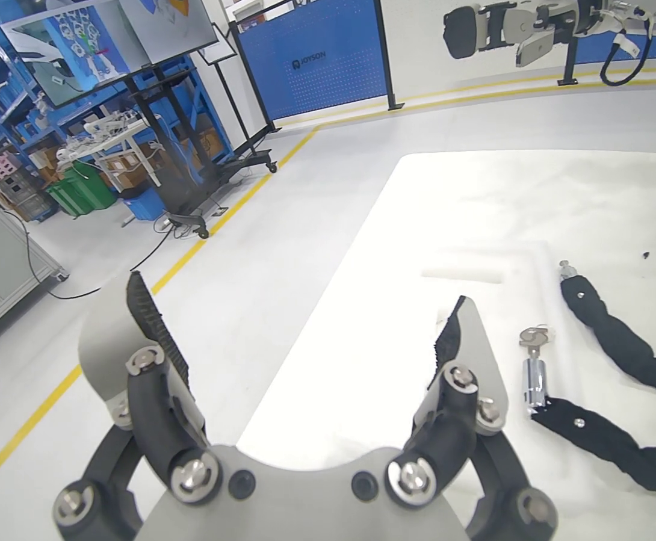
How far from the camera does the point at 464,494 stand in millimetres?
225

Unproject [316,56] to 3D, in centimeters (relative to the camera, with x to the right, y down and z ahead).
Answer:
(-10.9, -212.4, 287.4)

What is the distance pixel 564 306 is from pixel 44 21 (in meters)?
2.29

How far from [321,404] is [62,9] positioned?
2.23 metres

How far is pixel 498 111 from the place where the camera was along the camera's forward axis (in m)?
2.25

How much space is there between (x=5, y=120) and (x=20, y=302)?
2937 millimetres

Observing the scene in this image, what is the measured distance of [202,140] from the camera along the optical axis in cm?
280.9

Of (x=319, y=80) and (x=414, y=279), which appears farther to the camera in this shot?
(x=319, y=80)

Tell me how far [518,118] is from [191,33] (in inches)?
94.59

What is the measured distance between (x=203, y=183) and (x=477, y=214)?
7.844 ft

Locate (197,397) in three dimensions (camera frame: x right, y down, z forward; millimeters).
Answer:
(-516, 502, 1074)

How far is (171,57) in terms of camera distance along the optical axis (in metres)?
1.86

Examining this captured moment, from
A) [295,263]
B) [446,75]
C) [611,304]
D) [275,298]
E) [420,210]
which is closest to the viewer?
[611,304]

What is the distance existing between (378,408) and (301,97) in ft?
11.80

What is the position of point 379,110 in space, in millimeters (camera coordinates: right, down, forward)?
(529, -1650, 3042)

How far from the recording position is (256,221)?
2022mm

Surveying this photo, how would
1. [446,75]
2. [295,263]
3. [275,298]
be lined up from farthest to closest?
[446,75] → [295,263] → [275,298]

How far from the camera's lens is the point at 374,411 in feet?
0.98

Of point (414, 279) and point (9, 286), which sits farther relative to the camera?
point (9, 286)

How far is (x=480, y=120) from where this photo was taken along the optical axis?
223.6cm

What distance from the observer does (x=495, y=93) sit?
8.186ft

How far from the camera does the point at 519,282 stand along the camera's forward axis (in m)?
0.36

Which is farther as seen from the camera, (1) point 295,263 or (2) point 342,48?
(2) point 342,48
